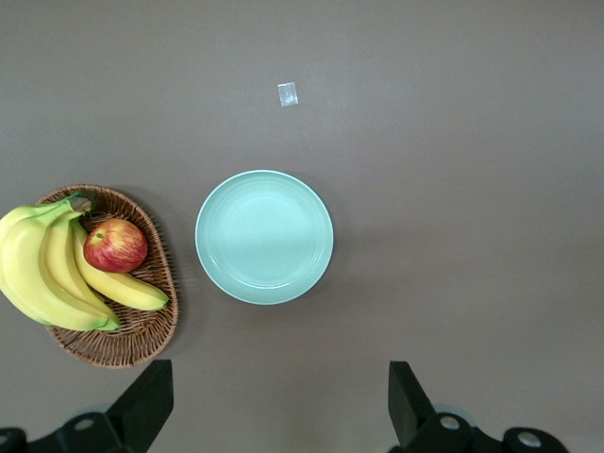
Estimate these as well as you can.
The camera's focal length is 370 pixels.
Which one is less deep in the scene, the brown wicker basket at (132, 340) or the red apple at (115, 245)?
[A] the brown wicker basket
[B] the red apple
[B] the red apple
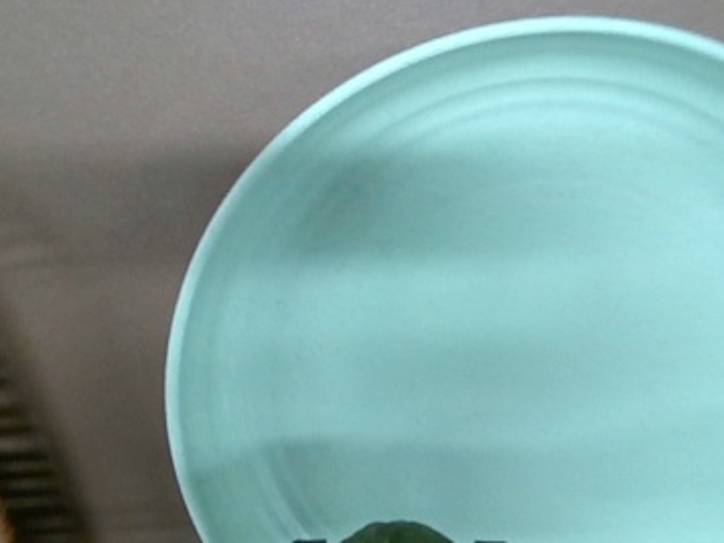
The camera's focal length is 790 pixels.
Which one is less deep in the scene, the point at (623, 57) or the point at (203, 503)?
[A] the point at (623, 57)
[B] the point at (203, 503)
[A] the point at (623, 57)
